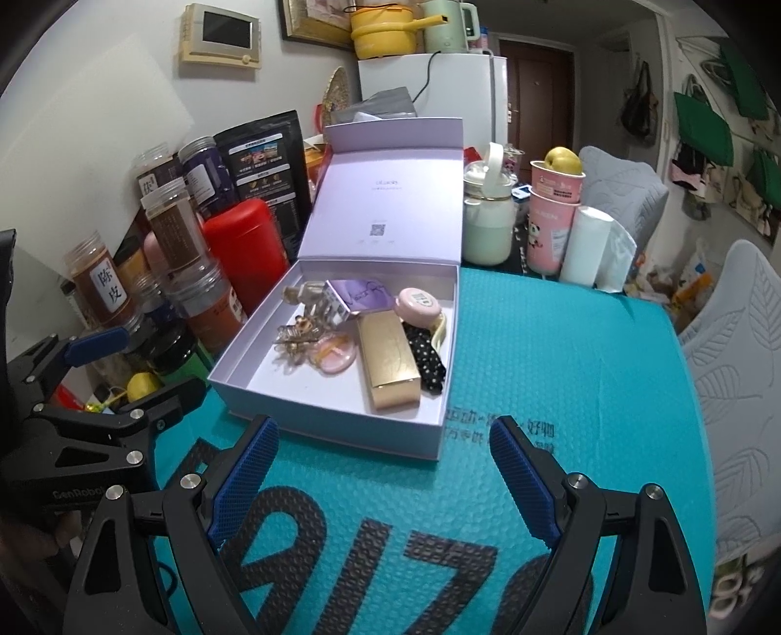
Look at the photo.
Does the gold carton at (388, 362) have a width above 7 cm?
[A] Yes
[B] No
Answer: B
On screen, is the pink compact positioned down or up compared with the open lilac box at (342, 430)?
[A] up
[B] down
Answer: A
What vertical direction in the picture is the purple packet from the open lilac box at (342, 430), up or down?
[A] down
[B] up
Answer: B
What displacement of the purple packet at (364, 293), in camera-frame left/right, up/down and forward/back, would make it coincide with the gold carton at (388, 362)?
[A] left by 2.7 cm / up by 7.2 cm / back by 7.5 cm
[B] right by 2.7 cm / up by 7.2 cm / back by 7.5 cm
[C] left by 2.7 cm / down by 7.2 cm / back by 7.5 cm
[D] right by 2.7 cm / down by 7.2 cm / back by 7.5 cm
Answer: D
